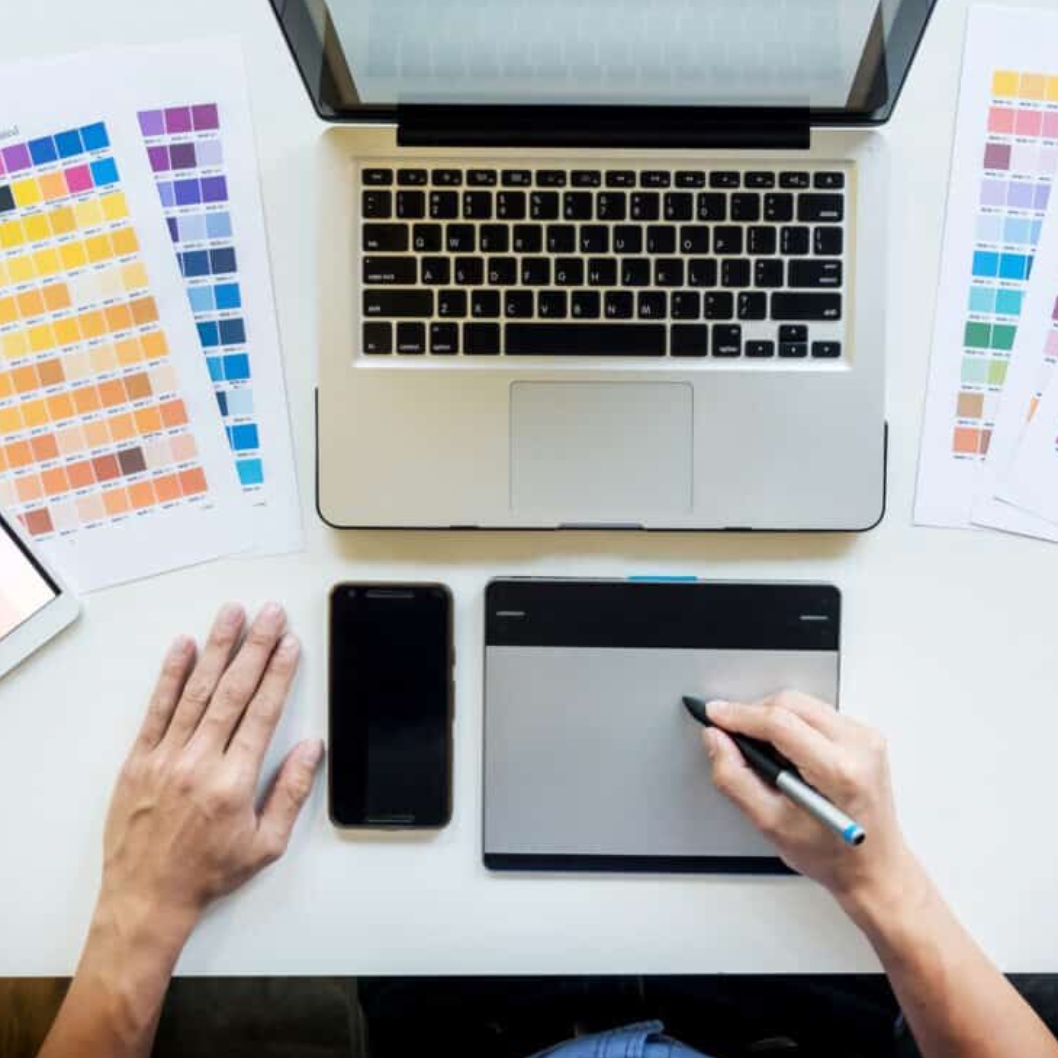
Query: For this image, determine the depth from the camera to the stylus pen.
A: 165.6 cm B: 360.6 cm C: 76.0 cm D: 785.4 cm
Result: C
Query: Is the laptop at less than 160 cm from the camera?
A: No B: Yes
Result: B
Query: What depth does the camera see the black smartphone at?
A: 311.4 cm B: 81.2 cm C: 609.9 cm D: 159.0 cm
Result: B
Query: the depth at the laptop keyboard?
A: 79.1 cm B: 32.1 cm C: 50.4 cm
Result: A
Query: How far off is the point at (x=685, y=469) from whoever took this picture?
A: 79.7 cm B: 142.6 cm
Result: A
